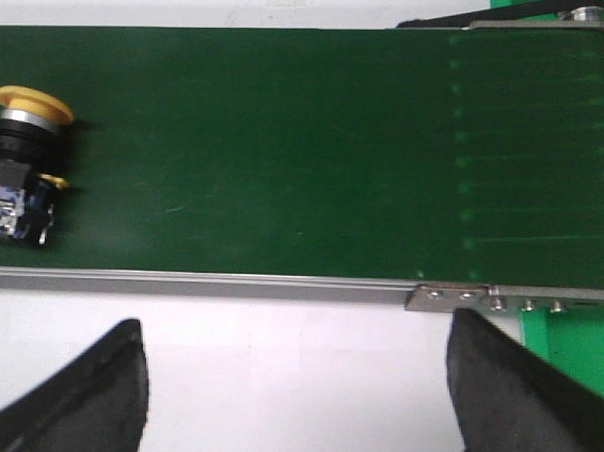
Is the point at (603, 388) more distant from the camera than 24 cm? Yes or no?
yes
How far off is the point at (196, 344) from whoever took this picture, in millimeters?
326 mm
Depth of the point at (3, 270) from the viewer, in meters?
0.277 m
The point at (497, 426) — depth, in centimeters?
9.3 cm
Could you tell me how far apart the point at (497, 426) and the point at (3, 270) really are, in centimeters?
26.5 cm
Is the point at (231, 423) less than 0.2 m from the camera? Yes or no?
no
